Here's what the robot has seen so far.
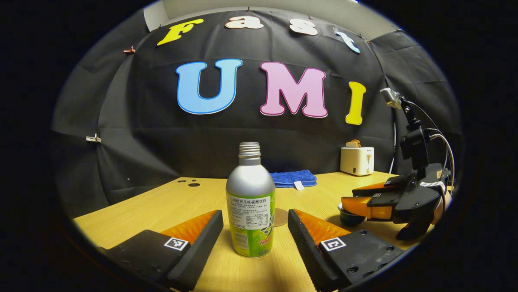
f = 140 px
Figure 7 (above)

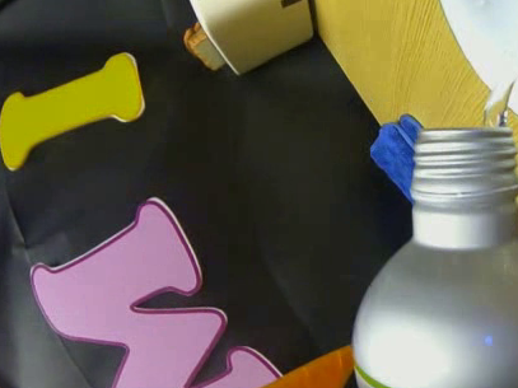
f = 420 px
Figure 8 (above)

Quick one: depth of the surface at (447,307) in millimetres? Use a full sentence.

The estimated depth of the surface at (447,307) from the camera is 79 mm.

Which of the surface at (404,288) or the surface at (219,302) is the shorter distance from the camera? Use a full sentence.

Of the two, the surface at (404,288) and the surface at (219,302), the one nearest the camera is the surface at (404,288).

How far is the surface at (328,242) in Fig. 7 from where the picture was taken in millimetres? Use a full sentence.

The surface at (328,242) in Fig. 7 is at a depth of 66 mm.

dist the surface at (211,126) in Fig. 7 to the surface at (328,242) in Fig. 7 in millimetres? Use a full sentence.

The vector from the surface at (211,126) in Fig. 7 to the surface at (328,242) in Fig. 7 has a length of 620 mm.

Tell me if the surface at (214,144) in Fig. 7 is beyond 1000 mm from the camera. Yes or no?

no

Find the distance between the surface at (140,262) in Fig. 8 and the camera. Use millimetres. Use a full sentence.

By my estimate, the surface at (140,262) in Fig. 8 is 582 mm from the camera.

